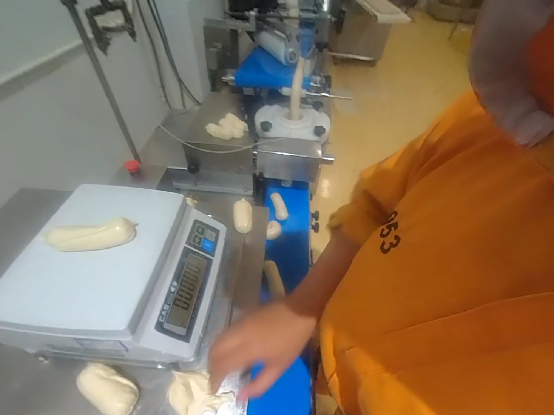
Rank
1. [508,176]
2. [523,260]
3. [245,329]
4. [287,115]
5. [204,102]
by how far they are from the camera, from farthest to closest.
1. [204,102]
2. [287,115]
3. [245,329]
4. [508,176]
5. [523,260]

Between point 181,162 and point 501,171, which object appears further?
point 181,162

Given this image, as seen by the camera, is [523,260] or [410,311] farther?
[410,311]

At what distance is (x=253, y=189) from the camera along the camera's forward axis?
0.94 meters

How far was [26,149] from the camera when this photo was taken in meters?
0.86

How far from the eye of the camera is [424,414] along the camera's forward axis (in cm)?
17.0

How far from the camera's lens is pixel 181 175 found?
2.983 feet

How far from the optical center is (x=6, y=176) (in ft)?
2.84

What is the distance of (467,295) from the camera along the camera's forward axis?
0.17m

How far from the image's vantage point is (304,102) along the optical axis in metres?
0.93

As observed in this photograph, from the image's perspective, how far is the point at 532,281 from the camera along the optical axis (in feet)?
0.48

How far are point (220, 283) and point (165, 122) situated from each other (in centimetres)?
88.0

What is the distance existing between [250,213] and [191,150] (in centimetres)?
38.6

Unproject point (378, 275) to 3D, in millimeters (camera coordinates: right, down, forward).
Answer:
(94, 63, 234)

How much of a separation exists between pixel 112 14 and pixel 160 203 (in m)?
0.43

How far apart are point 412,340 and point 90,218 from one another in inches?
17.49

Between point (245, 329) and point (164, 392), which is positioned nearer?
point (245, 329)

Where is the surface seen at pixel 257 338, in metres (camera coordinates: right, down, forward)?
(-0.023, 0.154, 0.299)

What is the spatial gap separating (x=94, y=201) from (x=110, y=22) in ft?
1.34

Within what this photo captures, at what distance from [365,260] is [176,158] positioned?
39.49 inches

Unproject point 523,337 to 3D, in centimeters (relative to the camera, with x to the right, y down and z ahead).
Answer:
(13.8, 7.2, 14.2)

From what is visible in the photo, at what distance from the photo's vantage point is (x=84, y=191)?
406 mm

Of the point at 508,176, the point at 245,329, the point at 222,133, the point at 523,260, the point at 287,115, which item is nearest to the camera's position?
the point at 523,260
